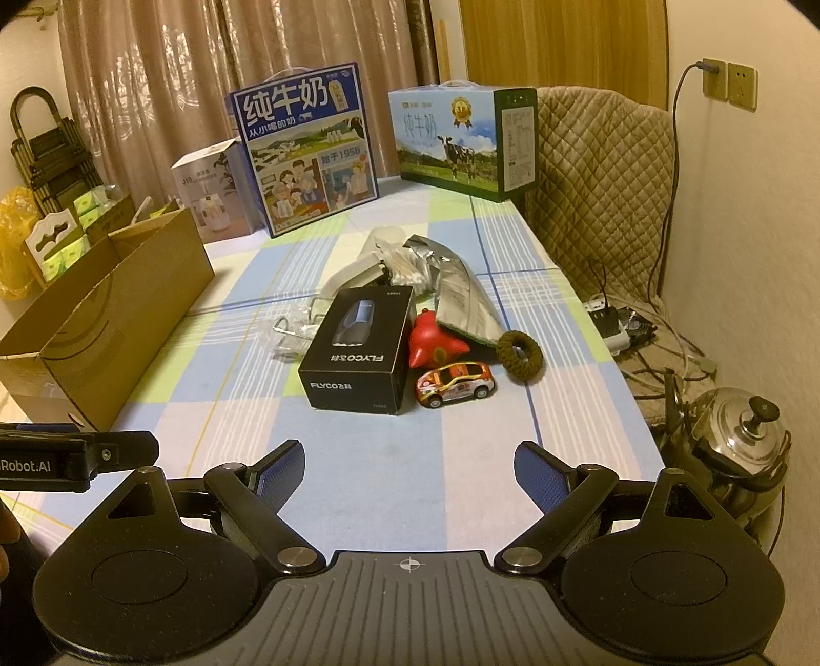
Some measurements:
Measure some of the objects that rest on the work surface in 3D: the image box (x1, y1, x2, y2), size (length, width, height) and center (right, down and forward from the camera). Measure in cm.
- black shaver box: [298, 285, 415, 414]; [12.4, 8.2, 4.5]; [-3.7, 1.3, 34.7] cm
- toy car: [416, 361, 496, 408]; [6.4, 2.5, 2.1]; [3.7, 4.3, 31.4] cm
- red rubber toy: [409, 309, 469, 369]; [5.6, 4.5, 4.2]; [1.6, 1.6, 33.5] cm

